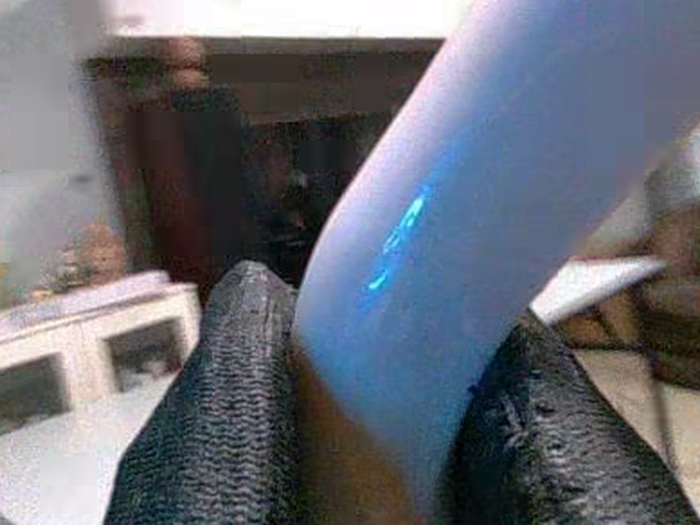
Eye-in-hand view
The distance from the camera to pixel column 623, row 132 is 7.0 centimetres.
The z-distance from the camera to pixel column 394, row 412 is 7.4 centimetres.
The range from the camera to pixel column 267, row 437 is 6.2 centimetres.
Pixel column 414, row 407 is at a depth of 7.4 centimetres.
In this image, the depth of pixel column 412, row 516 is roughly 7.8 centimetres.
